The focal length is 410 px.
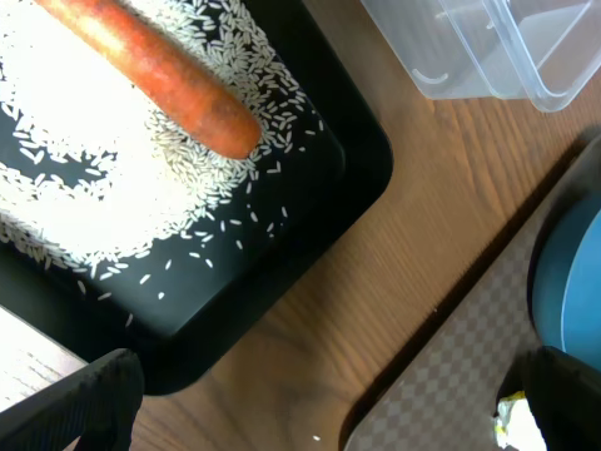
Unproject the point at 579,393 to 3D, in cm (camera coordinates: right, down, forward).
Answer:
(5.3, 3.2, 7.2)

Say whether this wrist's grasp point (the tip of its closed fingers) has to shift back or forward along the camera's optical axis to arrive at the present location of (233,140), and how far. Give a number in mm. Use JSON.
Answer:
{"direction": "forward", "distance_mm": 111}

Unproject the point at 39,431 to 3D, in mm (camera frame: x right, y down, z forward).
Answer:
(-41, 32, 67)

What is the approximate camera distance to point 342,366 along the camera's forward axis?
296 millimetres

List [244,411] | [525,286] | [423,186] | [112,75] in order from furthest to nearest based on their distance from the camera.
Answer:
[525,286] → [423,186] → [244,411] → [112,75]

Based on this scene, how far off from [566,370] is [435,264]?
0.245 m

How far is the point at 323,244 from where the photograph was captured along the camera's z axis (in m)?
0.228

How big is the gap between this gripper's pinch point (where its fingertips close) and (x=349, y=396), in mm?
232

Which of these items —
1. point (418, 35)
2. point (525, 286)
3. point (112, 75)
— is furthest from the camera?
point (525, 286)

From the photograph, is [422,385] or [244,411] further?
[422,385]

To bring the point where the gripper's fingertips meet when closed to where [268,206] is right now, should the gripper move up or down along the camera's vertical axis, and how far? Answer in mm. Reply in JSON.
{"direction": "up", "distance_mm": 46}

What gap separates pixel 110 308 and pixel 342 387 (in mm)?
170

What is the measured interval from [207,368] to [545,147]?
1.080 feet

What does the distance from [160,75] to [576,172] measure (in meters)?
0.362

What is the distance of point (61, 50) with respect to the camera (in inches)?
7.66

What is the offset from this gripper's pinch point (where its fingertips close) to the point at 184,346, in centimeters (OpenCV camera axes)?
(-7.0, 3.3, 13.4)

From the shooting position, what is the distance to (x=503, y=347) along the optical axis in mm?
356

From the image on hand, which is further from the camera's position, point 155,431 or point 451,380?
point 451,380

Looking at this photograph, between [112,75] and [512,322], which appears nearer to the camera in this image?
[112,75]

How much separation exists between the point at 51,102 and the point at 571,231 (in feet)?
1.233

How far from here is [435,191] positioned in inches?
11.86

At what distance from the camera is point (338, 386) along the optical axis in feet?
0.976

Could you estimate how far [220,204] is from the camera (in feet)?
0.776

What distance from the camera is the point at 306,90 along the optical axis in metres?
0.242

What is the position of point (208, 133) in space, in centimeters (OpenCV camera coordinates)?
(-4.4, -4.4, 20.1)

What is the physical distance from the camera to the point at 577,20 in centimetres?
23.8

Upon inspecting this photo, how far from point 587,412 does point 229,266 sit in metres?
0.200
